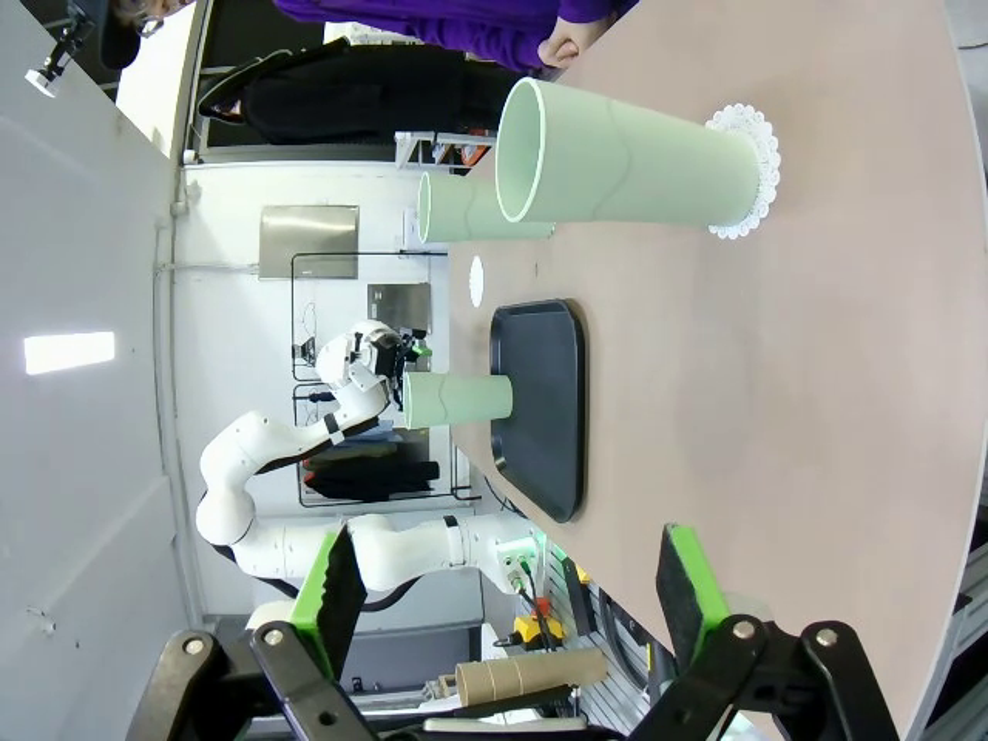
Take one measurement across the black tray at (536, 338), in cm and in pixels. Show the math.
True size ≈ 26.3 cm
Edges: (537, 303), (537, 505)
Apparent size = 505 - 303 = 202 px
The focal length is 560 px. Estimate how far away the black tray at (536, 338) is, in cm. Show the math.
Distance from the camera = focal length × true size / apparent size = 560 × 26.3 / 202 = 72.9 cm
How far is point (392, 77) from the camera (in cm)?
210.2
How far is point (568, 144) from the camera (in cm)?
27.3
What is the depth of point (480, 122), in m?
2.48
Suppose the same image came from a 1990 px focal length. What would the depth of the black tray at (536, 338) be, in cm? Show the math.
Distance from the camera = focal length × true size / apparent size = 1990 × 26.3 / 202 = 259.1 cm
